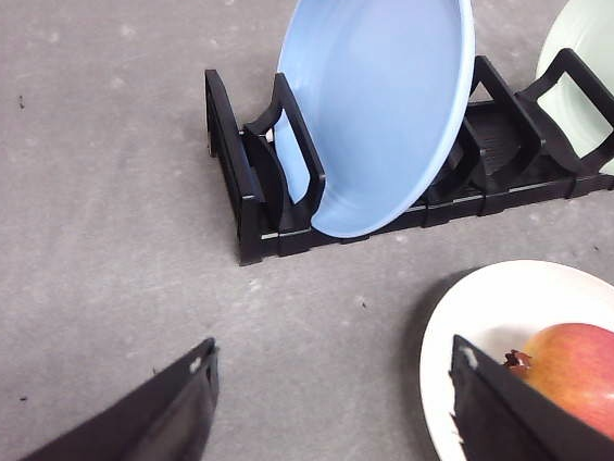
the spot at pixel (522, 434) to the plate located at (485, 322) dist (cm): 29
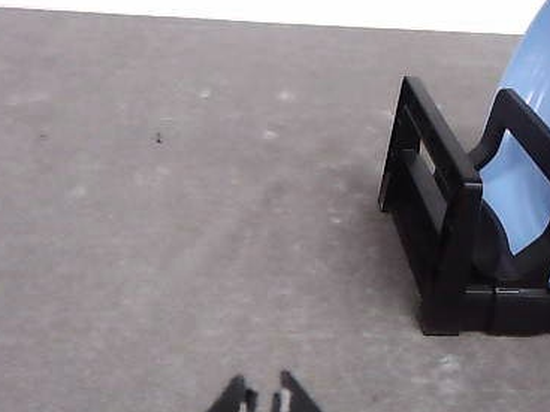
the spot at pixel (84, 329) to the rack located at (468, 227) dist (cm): 17
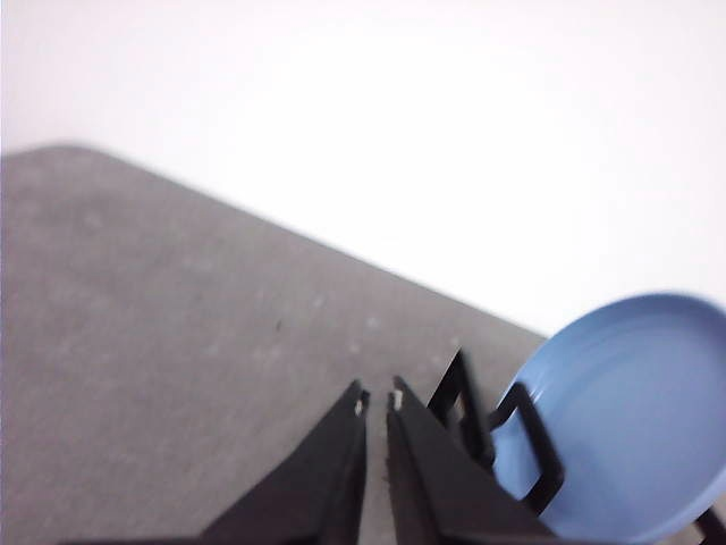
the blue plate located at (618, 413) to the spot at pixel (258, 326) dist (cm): 31
